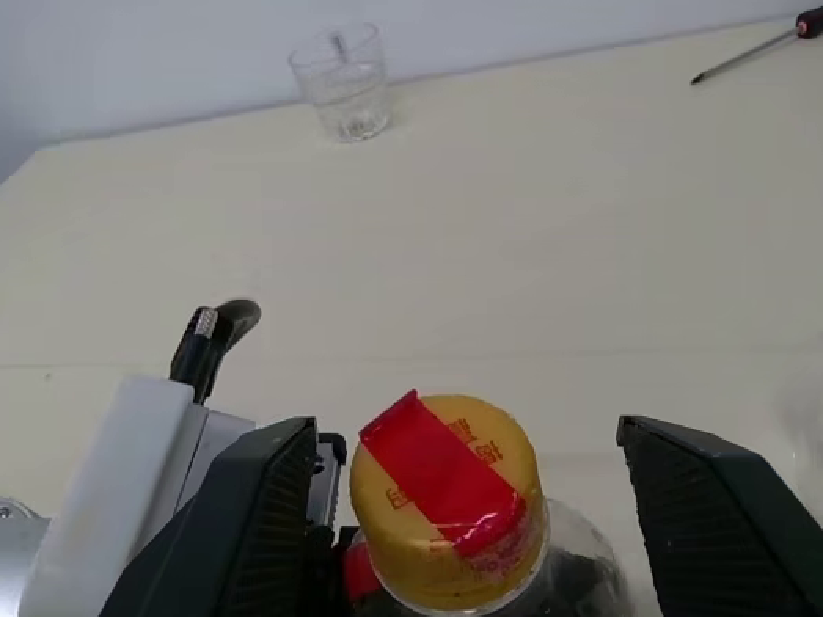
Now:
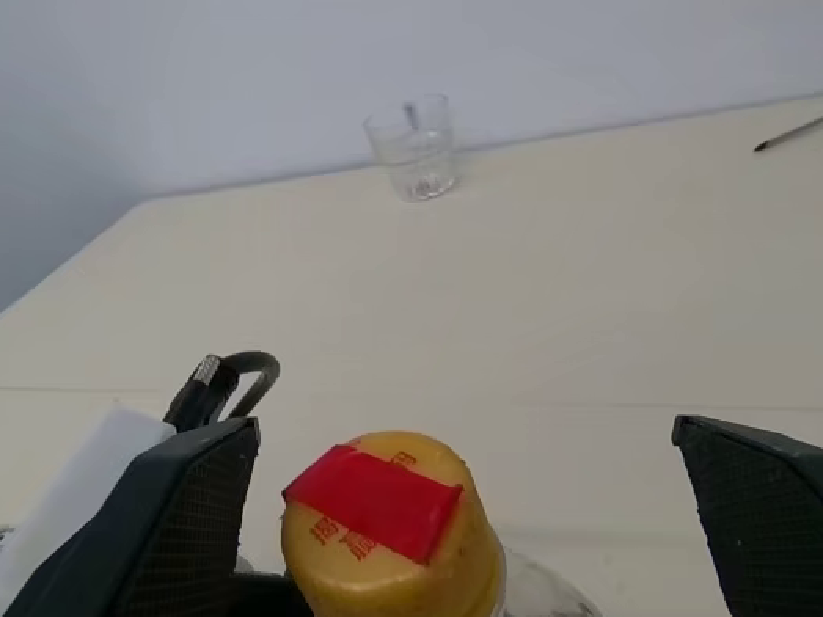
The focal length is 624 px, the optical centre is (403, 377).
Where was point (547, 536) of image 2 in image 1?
hidden
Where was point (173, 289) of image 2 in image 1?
[91, 245]
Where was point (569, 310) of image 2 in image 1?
[520, 251]
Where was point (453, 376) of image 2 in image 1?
[408, 324]
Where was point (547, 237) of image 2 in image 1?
[491, 176]
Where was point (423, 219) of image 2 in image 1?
[359, 160]
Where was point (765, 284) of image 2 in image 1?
[711, 218]
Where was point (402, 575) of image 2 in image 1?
moved
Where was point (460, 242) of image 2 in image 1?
[401, 184]
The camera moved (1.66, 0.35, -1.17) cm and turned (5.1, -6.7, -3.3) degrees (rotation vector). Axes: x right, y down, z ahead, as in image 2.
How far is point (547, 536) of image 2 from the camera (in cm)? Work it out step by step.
In image 1: hidden, so can't triangulate
Depth by eye ≈ 27.1 cm
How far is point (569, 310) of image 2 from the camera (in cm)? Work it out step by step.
In image 1: (520, 251)
Lens distortion: small
Without the rotation = (520, 251) rotated by (-5.1, 6.7, 3.3) degrees = (601, 314)
Shift in x = 601 - 569 = 32 px
Pixels from centre = 601 - 403 = 198 px
Depth = (focal length × move right - pixels from centre × move ahead) / shift = (624 × 1.66 - 198 × (-1.17)) / 32 = (1035.84 - (-231.66)) / 32 = 1267.5 / 32 = 39.6 cm
